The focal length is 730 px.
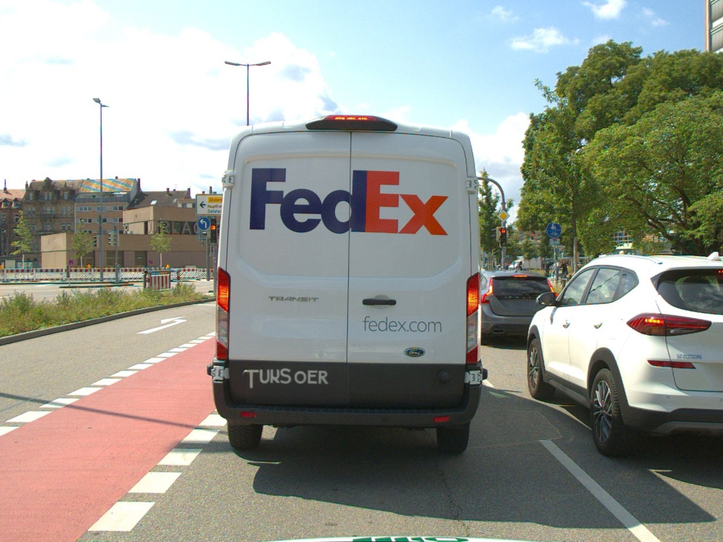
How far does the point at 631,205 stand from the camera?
3373 cm

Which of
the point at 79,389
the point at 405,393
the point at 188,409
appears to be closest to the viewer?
the point at 405,393

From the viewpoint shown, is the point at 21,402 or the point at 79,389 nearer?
the point at 21,402

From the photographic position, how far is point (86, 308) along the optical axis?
18.3 metres

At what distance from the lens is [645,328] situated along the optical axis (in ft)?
18.4

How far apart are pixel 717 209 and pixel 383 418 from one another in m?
25.6

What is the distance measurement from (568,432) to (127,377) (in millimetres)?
5918

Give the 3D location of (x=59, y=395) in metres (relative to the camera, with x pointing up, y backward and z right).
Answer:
(-1.39, -8.63, -3.54)

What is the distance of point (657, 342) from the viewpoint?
553 cm

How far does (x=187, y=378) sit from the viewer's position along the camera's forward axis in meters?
9.80

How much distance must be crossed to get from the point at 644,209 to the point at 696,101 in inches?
210

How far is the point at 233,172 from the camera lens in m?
5.28

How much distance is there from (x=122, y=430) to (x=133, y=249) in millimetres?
74989

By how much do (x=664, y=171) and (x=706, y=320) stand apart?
29.7 m

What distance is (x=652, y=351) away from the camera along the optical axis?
219 inches

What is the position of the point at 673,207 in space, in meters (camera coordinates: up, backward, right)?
(2.80, -33.26, 14.32)

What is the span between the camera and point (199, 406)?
26.2 feet

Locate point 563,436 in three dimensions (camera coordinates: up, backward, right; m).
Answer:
(-1.48, -6.79, 1.88)

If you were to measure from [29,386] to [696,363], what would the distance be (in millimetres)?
7534

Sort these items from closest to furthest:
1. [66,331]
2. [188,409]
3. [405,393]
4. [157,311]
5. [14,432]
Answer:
[405,393], [14,432], [188,409], [66,331], [157,311]

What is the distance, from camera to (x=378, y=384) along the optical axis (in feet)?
16.7

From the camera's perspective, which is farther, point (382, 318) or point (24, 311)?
point (24, 311)
